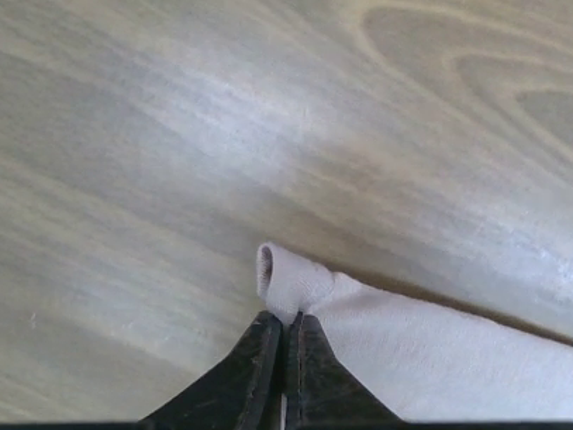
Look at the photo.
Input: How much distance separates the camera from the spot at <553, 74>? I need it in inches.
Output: About 7.1 inches
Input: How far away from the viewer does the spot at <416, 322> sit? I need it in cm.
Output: About 16.9 centimeters
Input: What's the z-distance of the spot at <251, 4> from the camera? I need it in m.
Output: About 0.183 meters
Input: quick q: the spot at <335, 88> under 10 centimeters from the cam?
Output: No
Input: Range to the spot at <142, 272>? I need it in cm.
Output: About 18.7 centimeters
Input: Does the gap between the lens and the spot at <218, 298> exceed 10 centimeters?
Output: Yes
